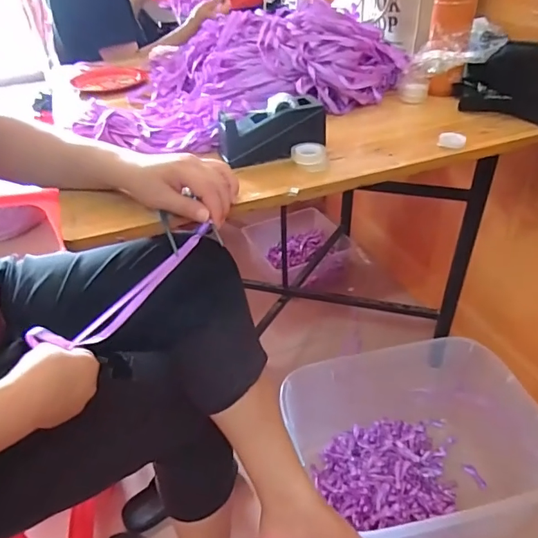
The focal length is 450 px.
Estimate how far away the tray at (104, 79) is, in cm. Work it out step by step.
Edge pixels: (70, 80), (148, 76)
Physical size ≈ 17.3 cm
Size in pixels = √((148 - 70)² + (80 - 76)²) = 78 px
Distance = focal length × physical size / size in pixels = 450 × 17.3 / 78 = 99.8 cm
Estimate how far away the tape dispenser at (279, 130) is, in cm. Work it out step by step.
Edge pixels: (218, 147), (325, 111)
Physical size ≈ 15.9 cm
Size in pixels = √((325 - 218)² + (147 - 111)²) = 113 px
Distance = focal length × physical size / size in pixels = 450 × 15.9 / 113 = 63.3 cm
